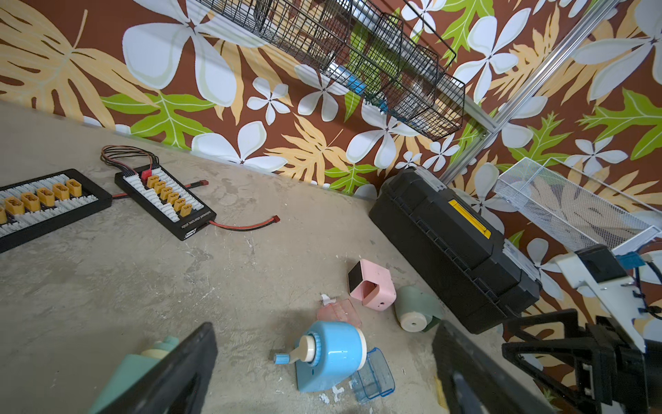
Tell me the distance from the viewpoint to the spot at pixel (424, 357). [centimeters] It's 44.3cm away.
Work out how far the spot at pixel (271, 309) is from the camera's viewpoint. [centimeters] It's about 35.4cm away.
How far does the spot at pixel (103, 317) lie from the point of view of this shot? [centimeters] Looks like 25.0cm.
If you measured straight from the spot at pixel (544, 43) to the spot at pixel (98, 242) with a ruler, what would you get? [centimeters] Close to 109.2cm.
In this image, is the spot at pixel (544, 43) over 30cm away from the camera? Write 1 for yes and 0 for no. 1
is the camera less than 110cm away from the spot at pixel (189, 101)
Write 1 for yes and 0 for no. 1
